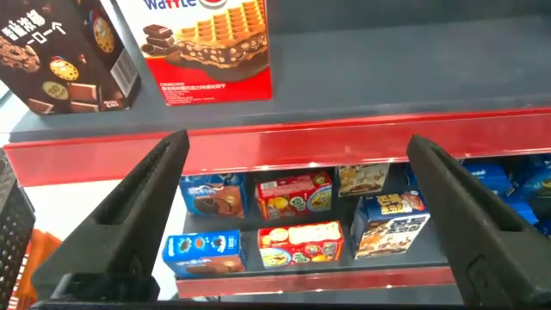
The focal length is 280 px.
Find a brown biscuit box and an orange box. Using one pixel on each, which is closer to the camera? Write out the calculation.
Brown biscuit box: at (67, 70), depth ≈ 20.8 cm
Orange box: at (301, 244), depth ≈ 48.2 cm
Depths: 20.8 < 48.2
Closer: brown biscuit box
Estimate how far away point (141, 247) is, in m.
0.08
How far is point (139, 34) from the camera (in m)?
0.19
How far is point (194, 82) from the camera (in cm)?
21.8
